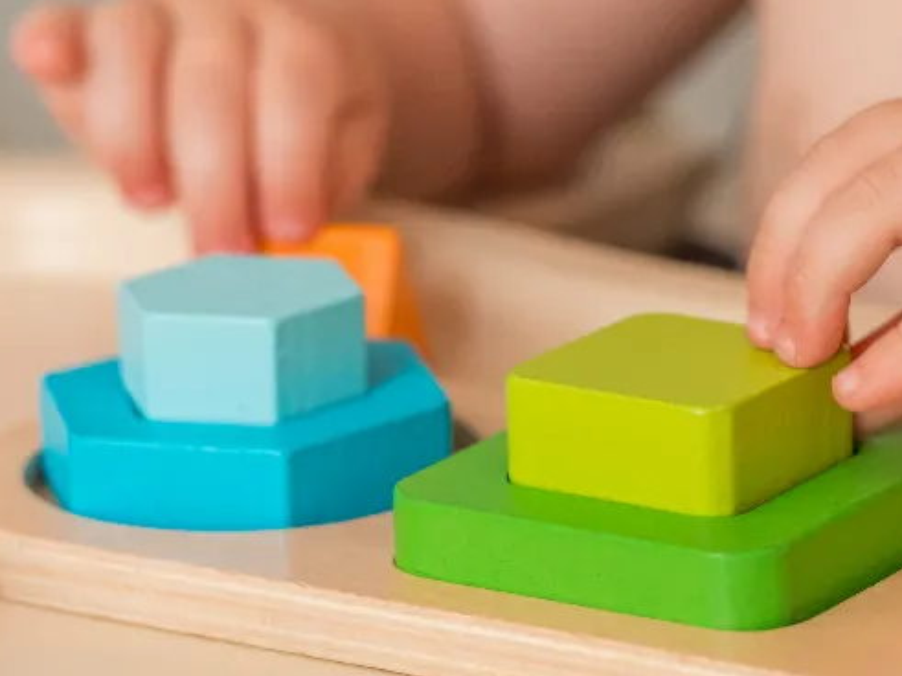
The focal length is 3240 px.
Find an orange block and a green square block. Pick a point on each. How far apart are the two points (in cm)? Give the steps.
Orange block: pixel (372, 274), depth: about 58.3 cm
Green square block: pixel (693, 548), depth: about 45.3 cm
Offset in the image plane: about 7.2 cm
Depth offset = 58.3 - 45.3 = 13.0 cm
Total distance = sqrt(offset in the image plane^2 + depth offset^2) = sqrt(7.2^2 + 13.0^2) = 14.9 cm
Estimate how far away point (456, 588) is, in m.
0.468
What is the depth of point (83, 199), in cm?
64.9
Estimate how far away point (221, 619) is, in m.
0.471
